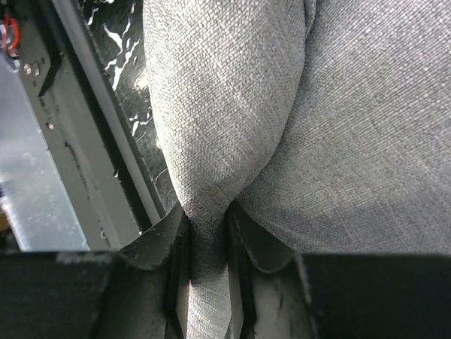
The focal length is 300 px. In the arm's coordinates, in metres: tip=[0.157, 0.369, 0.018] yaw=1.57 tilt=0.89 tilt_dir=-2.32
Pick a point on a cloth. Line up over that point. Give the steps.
Cloth: pixel (301, 92)
Going straight down, the gripper lands at: (217, 196)
Error right in the image ≈ 0.043 m
Error up in the image ≈ 0.055 m
Image right, in the arm's axes = (cos(yaw), sin(yaw)) = (cos(1.57), sin(1.57)) = (0.001, 1.000)
Image up, in the arm's axes = (-sin(yaw), cos(yaw)) = (-1.000, 0.001)
Move = error right × image right + error up × image up = 0.043 × (0.001, 1.000) + 0.055 × (-1.000, 0.001) = (-0.055, 0.043) m
Goal = tip + move = (0.157, 0.369) + (-0.055, 0.043) = (0.102, 0.412) m
Distance to move = √((-0.055)² + 0.043²) = 0.070 m
Lined up before the move (within 0.02 m)? 0.070 ≥ 0.02, so no
